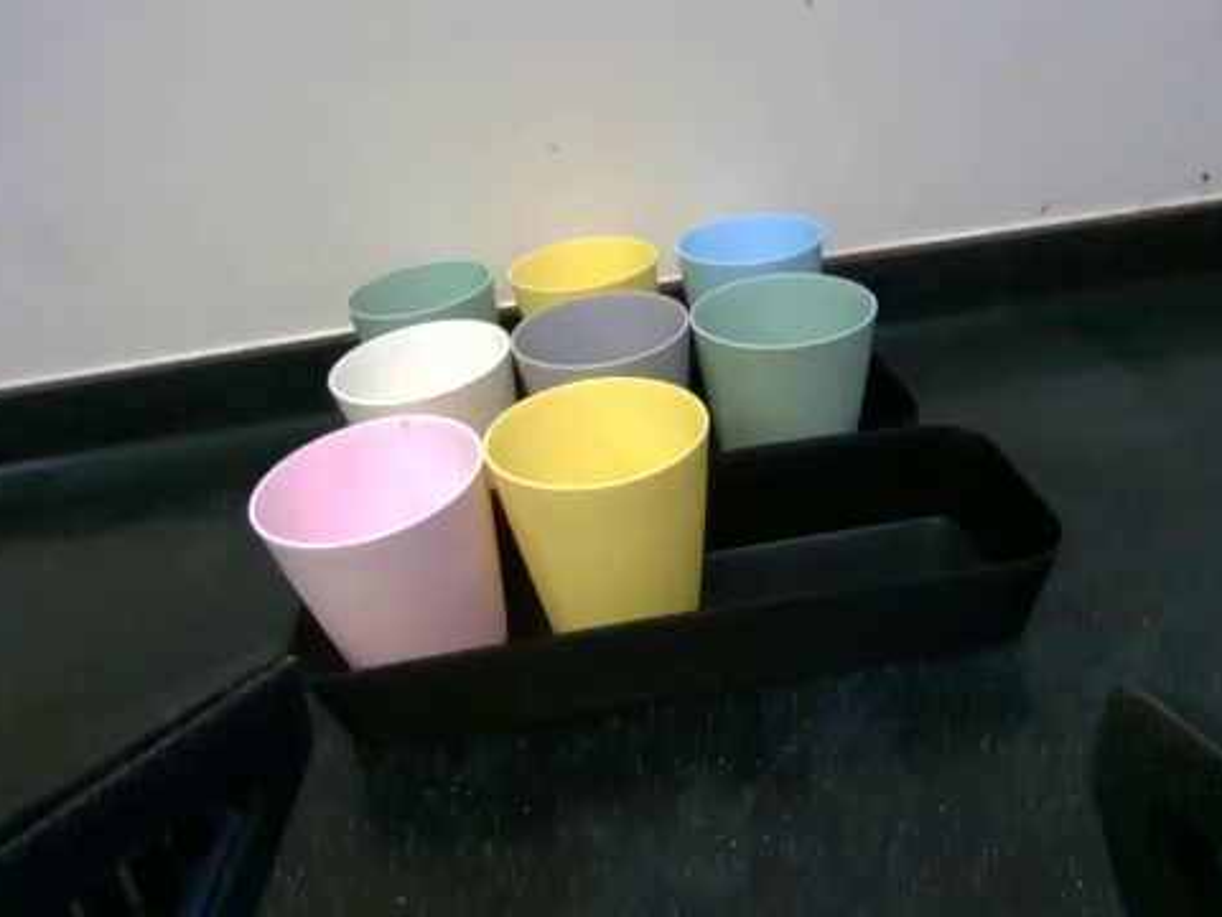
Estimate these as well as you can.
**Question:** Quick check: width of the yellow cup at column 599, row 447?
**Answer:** approx. 0.064 m

